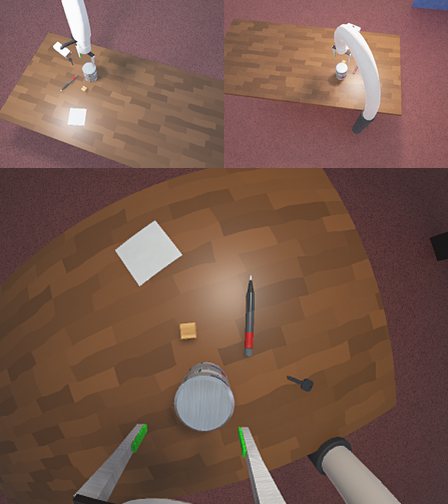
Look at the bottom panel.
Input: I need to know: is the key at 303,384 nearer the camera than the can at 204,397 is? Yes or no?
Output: no
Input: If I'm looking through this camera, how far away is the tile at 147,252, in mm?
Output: ~339 mm
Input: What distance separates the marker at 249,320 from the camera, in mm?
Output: ~342 mm
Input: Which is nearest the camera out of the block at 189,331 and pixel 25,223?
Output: the block at 189,331
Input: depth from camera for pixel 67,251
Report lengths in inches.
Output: ~12.9 in
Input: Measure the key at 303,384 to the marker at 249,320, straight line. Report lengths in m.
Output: ~0.151 m
